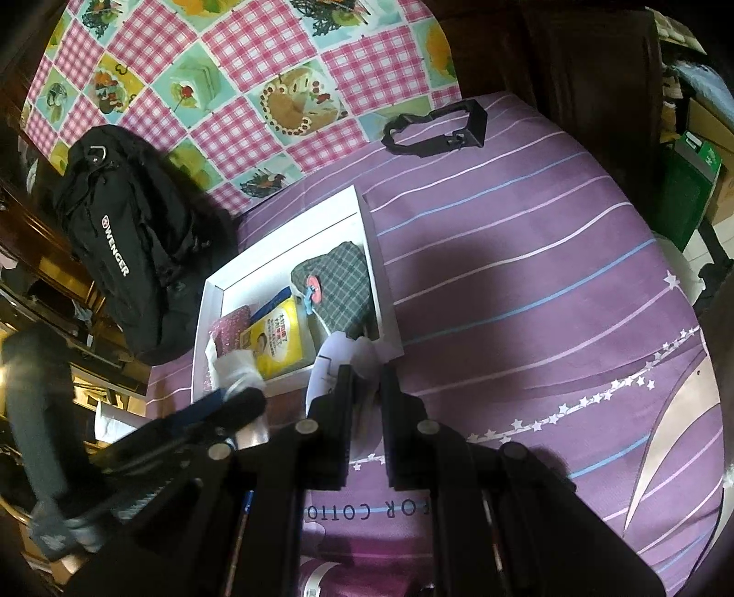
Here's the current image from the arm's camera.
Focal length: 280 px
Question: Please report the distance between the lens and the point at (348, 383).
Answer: It's roughly 99 millimetres from the lens.

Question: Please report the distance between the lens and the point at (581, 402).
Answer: It's roughly 135 millimetres from the lens.

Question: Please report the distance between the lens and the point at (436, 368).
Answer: It's roughly 202 millimetres from the lens.

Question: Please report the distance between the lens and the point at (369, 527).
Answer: It's roughly 165 millimetres from the lens.

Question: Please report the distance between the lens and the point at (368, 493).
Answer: It's roughly 180 millimetres from the lens.

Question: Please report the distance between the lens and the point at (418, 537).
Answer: It's roughly 145 millimetres from the lens.

